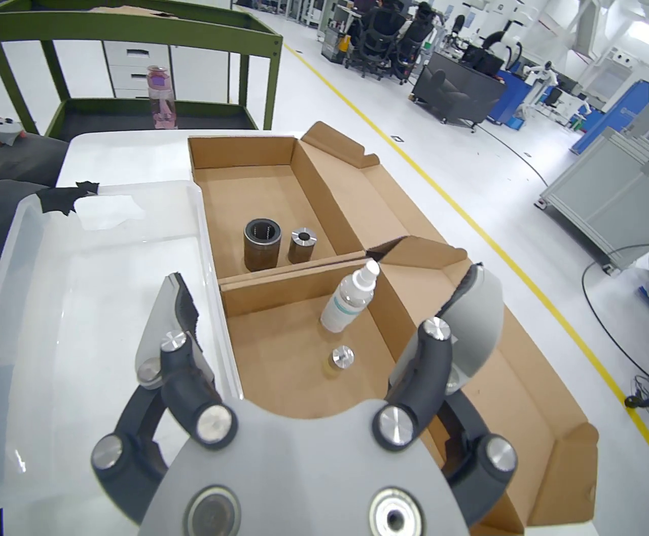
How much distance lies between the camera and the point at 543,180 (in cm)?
295.7

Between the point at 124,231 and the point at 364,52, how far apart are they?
456.8cm

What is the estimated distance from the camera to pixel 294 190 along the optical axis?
0.51 metres

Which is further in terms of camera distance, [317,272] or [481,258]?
[481,258]

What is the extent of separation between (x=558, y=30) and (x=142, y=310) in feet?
27.43

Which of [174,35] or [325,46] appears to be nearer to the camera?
[174,35]

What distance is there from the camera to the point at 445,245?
423mm

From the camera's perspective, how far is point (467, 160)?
2572 mm

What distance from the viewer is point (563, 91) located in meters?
5.19

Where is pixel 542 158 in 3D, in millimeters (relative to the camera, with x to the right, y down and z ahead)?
(3660, -1627, 3657)

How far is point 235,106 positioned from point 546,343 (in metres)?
1.98

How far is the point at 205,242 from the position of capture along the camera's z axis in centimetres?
28.0

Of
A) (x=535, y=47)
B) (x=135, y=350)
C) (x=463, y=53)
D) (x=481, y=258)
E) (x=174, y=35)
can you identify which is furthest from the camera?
(x=535, y=47)

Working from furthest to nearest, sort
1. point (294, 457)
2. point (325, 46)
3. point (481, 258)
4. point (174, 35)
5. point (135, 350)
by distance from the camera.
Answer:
1. point (325, 46)
2. point (481, 258)
3. point (174, 35)
4. point (135, 350)
5. point (294, 457)

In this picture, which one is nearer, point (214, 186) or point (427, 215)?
point (214, 186)

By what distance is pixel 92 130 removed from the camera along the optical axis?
766 millimetres

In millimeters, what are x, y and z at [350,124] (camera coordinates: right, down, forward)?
(317, -1290, 2306)

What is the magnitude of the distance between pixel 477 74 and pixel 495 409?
3.87m

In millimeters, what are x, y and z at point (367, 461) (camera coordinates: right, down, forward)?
(11, 45, 52)

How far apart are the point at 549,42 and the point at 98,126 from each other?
8.17 meters

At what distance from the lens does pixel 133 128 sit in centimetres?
81.9

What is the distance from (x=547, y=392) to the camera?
0.36 meters

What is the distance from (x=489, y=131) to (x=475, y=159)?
1627mm
